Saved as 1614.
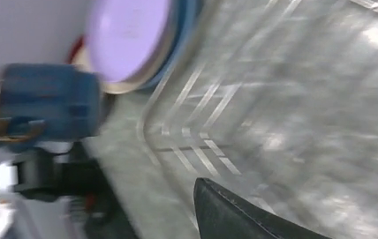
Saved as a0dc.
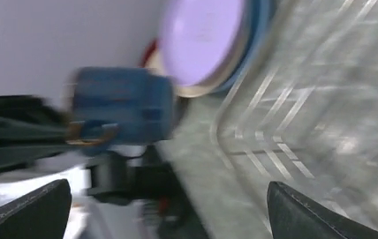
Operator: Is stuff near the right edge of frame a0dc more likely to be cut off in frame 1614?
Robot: no
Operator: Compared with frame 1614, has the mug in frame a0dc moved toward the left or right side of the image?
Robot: right
